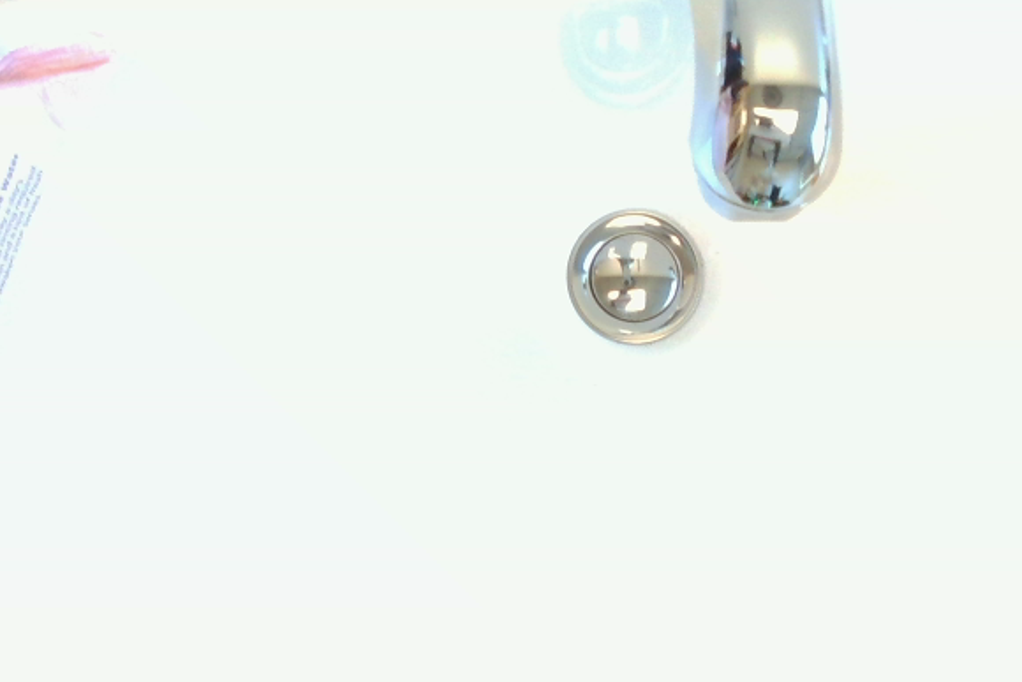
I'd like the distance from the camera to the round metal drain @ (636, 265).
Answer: About 439 mm.
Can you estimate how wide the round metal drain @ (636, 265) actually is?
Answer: It measures about 55 mm.
